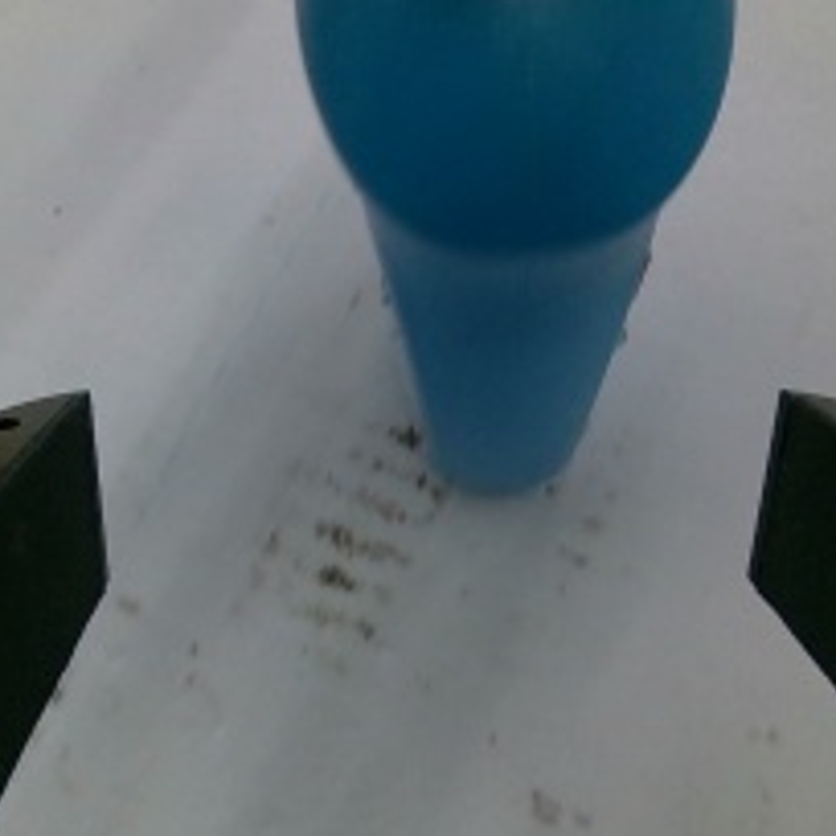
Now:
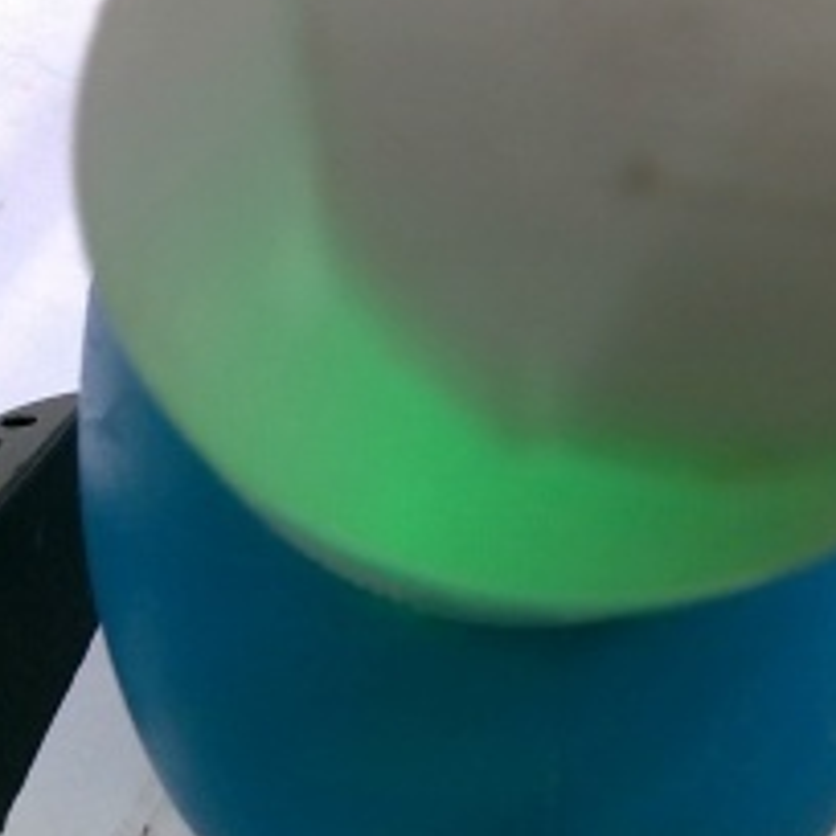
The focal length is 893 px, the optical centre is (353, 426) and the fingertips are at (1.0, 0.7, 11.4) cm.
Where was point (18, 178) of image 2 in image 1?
[158, 45]
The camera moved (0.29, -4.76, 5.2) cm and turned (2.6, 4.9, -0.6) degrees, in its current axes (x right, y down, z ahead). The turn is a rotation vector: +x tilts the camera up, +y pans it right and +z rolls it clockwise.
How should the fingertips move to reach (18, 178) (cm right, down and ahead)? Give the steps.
In image 1: (158, 45)
Lens distortion: small
With the camera's turn undone = (158, 45) rotated by (-2.6, -4.9, 0.6) degrees = (84, 82)
Shift in y = 82 - 178 = -96 px
Pixels from centre = 82 - 426 = -344 px
Depth = (focal length × move down - pixels from centre × move ahead) / shift = (893 × (-4.76) - (-344) × 5.2) / (-96) = (-4250.68 - (-1788.8)) / (-96) = -2461.88 / (-96) = 25.6 cm
Right of the camera = (x - centre x) × depth / focal length = (18 - 353) × 25.6 / 893 = -9.6 cm
Down from the camera = (y - centre y) × depth / focal length = (178 - 426) × 25.6 / 893 = -7.1 cm
From the fingertips = (right, down, depth) - fingertips = (-9.6, -7.1, 25.6) - (1.0, 0.7, 11.4) = (-10.6, -7.8, 14.2) cm
Is that point where the fingertips would close? no
